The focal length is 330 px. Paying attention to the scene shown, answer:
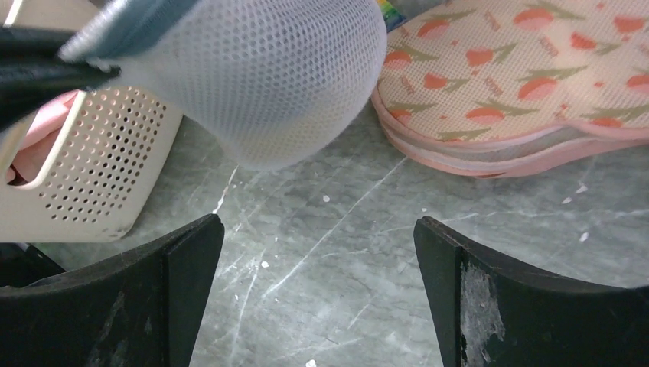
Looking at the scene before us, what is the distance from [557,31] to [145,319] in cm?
34.7

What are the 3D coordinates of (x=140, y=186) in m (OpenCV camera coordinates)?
(-0.224, 0.006, 0.388)

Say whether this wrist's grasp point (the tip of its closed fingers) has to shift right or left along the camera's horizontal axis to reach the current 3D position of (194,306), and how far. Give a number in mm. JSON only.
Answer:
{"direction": "left", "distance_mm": 43}

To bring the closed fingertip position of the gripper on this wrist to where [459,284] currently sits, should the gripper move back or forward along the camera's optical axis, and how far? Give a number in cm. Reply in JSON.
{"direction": "back", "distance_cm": 5.2}

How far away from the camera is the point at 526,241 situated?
283 millimetres

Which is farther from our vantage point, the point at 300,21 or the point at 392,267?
the point at 392,267

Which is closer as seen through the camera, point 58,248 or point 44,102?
point 44,102

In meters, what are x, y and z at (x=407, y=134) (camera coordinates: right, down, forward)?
(0.070, -0.043, 0.303)

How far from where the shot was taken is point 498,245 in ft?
0.95

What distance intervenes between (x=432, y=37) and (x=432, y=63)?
0.090 feet

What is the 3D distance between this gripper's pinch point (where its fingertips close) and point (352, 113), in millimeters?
85

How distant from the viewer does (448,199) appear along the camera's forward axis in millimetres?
309

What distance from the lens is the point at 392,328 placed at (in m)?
0.30

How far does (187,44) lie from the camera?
0.14 meters

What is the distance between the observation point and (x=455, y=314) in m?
0.10

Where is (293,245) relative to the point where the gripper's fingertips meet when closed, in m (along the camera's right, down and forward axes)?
(-0.033, 0.047, 0.195)

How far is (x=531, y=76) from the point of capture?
0.28 m

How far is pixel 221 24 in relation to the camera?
0.14 meters

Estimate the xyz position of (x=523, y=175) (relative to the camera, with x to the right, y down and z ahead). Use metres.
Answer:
(0.164, -0.006, 0.280)

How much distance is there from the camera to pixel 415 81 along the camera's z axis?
318 millimetres

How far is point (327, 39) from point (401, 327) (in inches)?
9.80

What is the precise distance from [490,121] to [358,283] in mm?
187

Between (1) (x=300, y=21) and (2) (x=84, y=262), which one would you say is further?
(2) (x=84, y=262)

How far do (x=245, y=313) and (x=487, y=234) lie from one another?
0.25 meters

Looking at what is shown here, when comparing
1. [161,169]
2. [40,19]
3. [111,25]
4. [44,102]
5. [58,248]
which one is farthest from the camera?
[58,248]

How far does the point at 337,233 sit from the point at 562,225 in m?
0.20

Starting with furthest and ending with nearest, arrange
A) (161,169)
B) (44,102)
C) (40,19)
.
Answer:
1. (161,169)
2. (40,19)
3. (44,102)
